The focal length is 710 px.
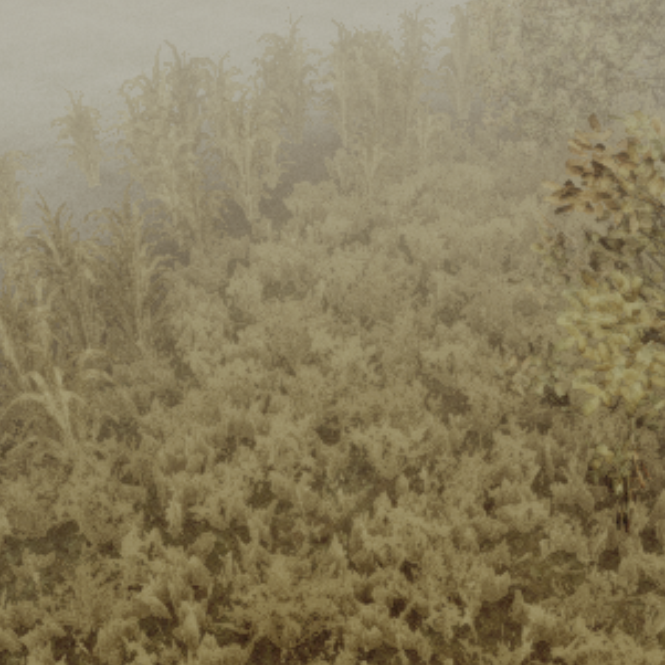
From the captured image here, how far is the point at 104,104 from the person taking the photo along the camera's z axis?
13594mm

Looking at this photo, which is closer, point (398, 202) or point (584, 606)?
point (584, 606)

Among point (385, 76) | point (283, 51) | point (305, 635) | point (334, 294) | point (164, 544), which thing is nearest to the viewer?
point (305, 635)

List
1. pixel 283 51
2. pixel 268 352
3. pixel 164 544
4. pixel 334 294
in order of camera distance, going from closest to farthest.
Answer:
pixel 164 544, pixel 268 352, pixel 334 294, pixel 283 51

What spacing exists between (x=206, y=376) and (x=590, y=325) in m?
3.88

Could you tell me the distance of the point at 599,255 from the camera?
18.8ft

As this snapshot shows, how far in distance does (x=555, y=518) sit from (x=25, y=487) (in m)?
4.35

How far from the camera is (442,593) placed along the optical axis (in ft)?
19.0

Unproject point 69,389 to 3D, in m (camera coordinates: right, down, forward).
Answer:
(-2.27, 0.45, 6.10)

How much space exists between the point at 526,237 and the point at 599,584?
4185 millimetres

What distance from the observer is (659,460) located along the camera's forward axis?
648 cm

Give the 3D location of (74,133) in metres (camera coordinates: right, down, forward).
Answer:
(-3.99, -3.06, 10.21)

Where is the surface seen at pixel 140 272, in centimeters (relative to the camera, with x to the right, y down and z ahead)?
(-198, -64, 710)

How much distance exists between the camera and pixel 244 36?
1684cm

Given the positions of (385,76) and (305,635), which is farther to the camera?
(385,76)

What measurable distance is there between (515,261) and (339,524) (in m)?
4.18

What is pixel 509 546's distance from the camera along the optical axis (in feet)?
19.4

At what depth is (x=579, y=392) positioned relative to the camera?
7.09 m

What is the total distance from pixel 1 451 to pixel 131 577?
2.29 meters

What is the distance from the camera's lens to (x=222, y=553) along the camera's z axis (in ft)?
20.4

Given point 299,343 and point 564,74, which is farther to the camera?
point 564,74

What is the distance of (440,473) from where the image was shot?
22.3 ft

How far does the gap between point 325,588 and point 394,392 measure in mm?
2140
